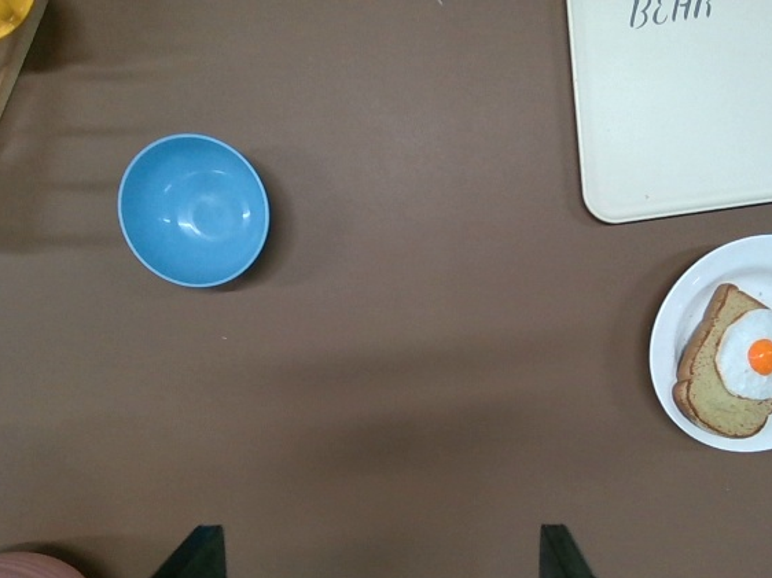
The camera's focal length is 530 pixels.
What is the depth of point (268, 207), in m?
0.479
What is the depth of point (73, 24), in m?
0.493
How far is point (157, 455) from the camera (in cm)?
56.9
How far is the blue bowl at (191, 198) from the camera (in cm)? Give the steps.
Actual size: about 13.6 cm
Edges: (193, 135), (193, 286)
Size in pixels = 286 - 135 = 151 px
Depth = focal length * actual size / size in pixels = 530 * 13.6 / 151 = 47.7 cm
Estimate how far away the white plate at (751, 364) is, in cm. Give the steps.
Actual size: about 21.9 cm
Edges: (751, 238), (751, 451)
Size in pixels = 451 - 238 = 213 px
Depth = focal length * actual size / size in pixels = 530 * 21.9 / 213 = 54.5 cm
